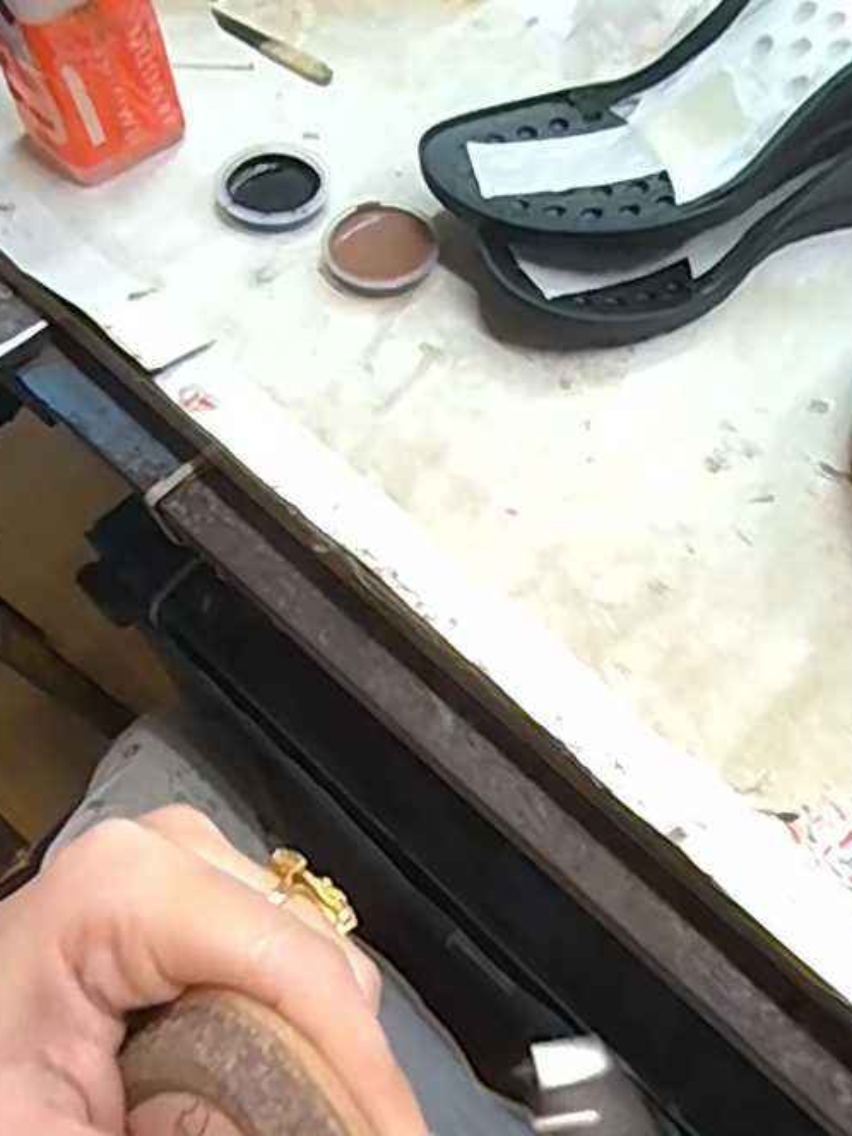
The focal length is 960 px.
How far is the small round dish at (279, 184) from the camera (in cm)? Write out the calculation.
Opposite edges: (216, 189), (328, 189)
Actual size across the view ≈ 4.7 cm
Size in pixels = 328 - 216 = 112 px
Depth = focal length * actual size / size in pixels = 960 * 4.7 / 112 = 40.3 cm
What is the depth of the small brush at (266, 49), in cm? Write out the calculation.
Opposite edges: (210, 13), (332, 81)
Actual size across the view ≈ 6.5 cm
Size in pixels = sqrt((332 - 210)^2 + (81 - 13)^2) = 140 px
Depth = focal length * actual size / size in pixels = 960 * 6.5 / 140 = 44.6 cm
